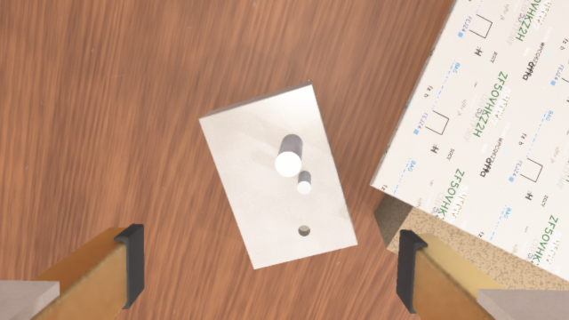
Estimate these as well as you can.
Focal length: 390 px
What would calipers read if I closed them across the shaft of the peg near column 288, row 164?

1 cm

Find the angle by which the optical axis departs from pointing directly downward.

17 degrees

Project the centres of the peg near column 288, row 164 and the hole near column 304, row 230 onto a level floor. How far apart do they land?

5 cm

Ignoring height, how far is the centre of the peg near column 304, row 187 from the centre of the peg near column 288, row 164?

2 cm

